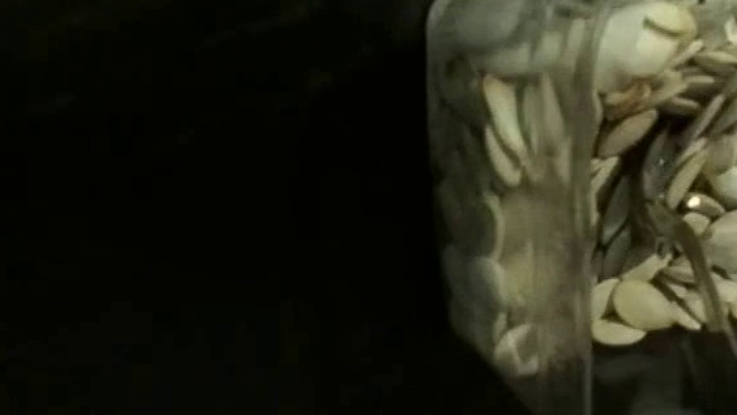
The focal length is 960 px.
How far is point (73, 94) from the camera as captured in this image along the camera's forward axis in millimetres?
191

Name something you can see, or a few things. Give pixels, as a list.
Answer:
- spoon (694,264)

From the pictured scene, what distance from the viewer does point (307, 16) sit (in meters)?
0.211

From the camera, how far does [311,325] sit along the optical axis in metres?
0.229

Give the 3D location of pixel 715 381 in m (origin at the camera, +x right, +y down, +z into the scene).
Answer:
(0.052, 0.026, 0.138)

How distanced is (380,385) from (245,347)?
0.130ft

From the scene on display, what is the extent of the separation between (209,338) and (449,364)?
0.069 m

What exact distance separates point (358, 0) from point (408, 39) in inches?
0.62

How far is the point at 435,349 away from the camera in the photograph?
25.1 cm

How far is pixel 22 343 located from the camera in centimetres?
19.6

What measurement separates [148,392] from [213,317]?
0.066ft

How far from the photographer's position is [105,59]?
19.3 cm

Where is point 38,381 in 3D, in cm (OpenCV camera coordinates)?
(-6.3, 3.4, 19.9)

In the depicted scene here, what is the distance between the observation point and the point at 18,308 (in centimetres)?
19.4

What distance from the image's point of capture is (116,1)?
0.628 feet
